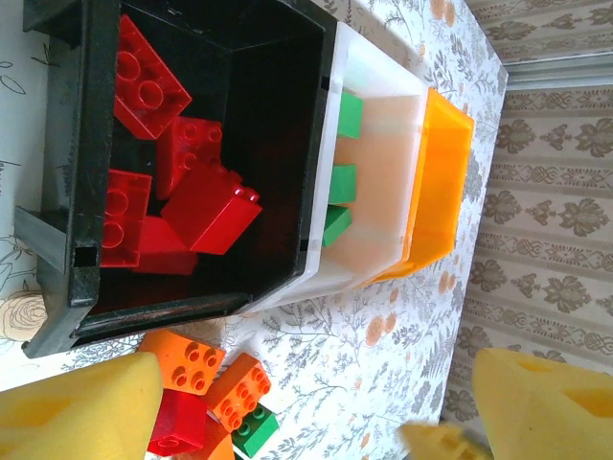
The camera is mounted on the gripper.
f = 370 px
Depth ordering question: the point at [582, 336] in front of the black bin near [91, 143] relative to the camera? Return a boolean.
False

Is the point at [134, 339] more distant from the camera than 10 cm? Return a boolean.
True

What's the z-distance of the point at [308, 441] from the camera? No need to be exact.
40 cm

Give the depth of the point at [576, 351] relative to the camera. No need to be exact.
65 cm

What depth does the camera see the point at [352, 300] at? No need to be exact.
41 cm

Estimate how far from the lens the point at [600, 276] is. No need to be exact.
64 cm

